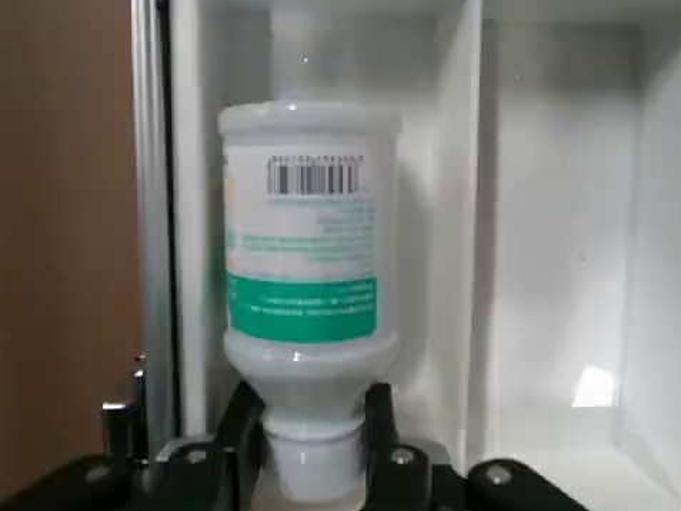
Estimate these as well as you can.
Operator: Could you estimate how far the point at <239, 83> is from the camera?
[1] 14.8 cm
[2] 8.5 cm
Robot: 1
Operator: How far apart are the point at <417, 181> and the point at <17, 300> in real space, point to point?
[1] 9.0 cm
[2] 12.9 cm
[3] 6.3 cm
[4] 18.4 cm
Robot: 4
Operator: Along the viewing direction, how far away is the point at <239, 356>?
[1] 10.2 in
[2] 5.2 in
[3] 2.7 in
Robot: 2
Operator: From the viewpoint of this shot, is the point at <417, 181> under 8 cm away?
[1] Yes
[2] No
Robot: 2
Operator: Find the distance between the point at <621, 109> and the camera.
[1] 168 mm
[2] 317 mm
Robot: 1
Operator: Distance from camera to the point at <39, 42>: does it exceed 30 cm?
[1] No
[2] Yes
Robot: 1
